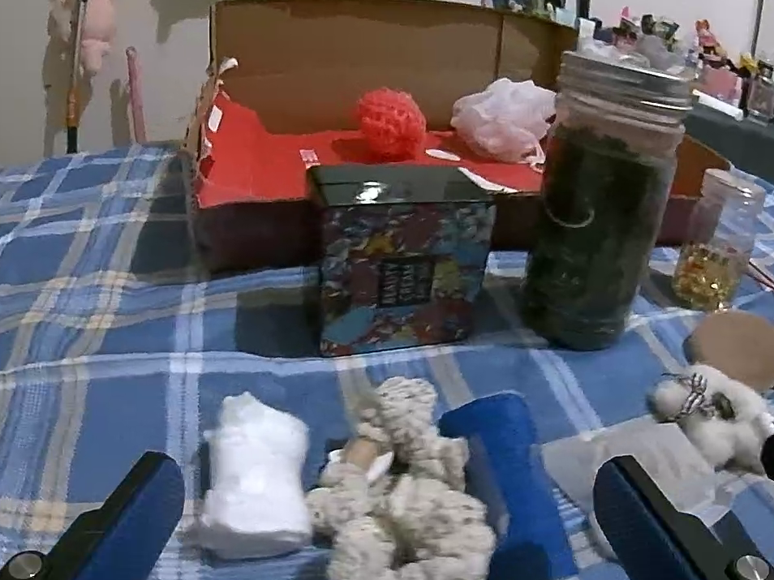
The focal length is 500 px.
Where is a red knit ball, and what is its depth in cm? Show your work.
Location: (391, 120)
Edges: (358, 127), (426, 122)
Apparent size = √((426 - 358)² + (127 - 122)²) = 68 px
True size ≈ 5.4 cm
Depth = focal length · true size / apparent size = 500 · 5.4 / 68 = 39.7 cm
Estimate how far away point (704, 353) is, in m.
0.207
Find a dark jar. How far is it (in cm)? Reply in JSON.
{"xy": [606, 205], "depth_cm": 18.1}
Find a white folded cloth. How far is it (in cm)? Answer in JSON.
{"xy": [255, 487], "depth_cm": 12.5}
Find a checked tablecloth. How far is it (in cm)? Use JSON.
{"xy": [10, 319], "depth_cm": 20.1}
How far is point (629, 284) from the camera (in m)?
0.202
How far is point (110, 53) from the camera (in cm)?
102.8
